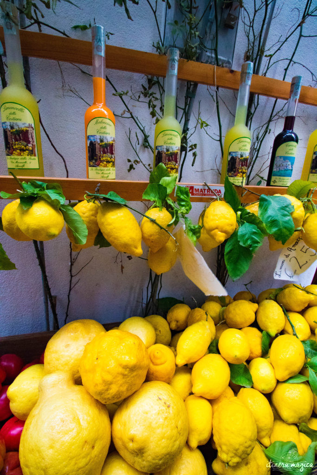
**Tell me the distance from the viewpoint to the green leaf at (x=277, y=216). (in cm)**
Approx. 51.7 centimetres

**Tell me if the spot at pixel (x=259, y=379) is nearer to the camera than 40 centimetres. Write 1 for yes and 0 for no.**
0

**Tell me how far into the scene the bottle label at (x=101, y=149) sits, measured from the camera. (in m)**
Approx. 0.512 metres

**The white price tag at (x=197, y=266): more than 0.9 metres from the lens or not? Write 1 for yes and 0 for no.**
0

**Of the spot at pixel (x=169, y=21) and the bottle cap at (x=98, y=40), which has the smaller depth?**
The bottle cap at (x=98, y=40)

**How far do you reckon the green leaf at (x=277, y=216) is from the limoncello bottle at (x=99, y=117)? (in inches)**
Approx. 15.7 inches

